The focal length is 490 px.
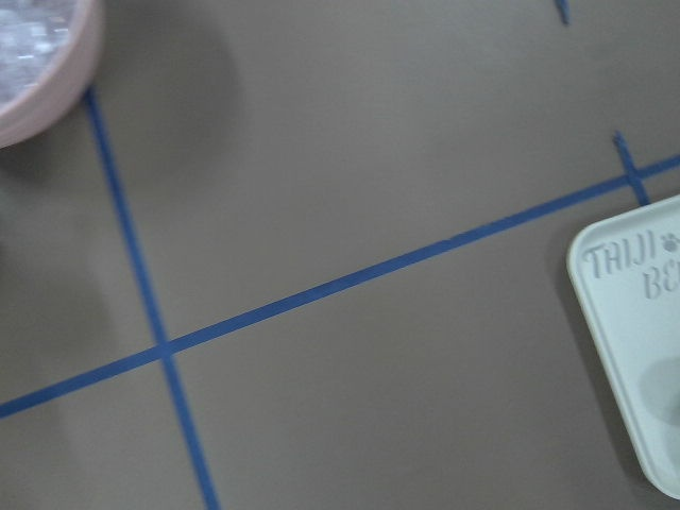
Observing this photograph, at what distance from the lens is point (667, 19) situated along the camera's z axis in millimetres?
399

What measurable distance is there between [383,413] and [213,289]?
0.144m

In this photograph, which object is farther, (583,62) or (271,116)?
(583,62)

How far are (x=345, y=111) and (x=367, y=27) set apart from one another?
0.069 meters

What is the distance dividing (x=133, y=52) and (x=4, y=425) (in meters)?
0.266

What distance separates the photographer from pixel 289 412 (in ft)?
1.093

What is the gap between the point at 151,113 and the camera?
0.347m

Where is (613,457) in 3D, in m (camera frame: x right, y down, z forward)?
(0.195, 0.143, 0.352)

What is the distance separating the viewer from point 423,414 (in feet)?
1.122

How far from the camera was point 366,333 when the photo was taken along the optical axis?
1.129 ft

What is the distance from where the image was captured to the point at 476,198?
1.195ft

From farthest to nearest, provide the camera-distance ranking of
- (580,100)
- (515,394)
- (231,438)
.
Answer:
(580,100)
(515,394)
(231,438)

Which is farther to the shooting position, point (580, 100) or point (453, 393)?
point (580, 100)

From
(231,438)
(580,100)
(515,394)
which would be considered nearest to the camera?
(231,438)

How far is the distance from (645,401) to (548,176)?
0.180 metres

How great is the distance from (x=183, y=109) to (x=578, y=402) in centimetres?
35.1

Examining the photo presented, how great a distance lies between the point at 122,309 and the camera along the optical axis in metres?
0.331

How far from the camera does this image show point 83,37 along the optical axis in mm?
298

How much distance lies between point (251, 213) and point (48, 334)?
0.155m

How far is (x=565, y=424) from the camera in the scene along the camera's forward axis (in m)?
0.352

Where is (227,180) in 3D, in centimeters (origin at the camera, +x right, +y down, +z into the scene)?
(-7.9, -5.5, 34.7)

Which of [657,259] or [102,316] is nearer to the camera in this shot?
[102,316]

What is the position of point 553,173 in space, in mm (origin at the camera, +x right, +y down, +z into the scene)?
(160, -63, 372)
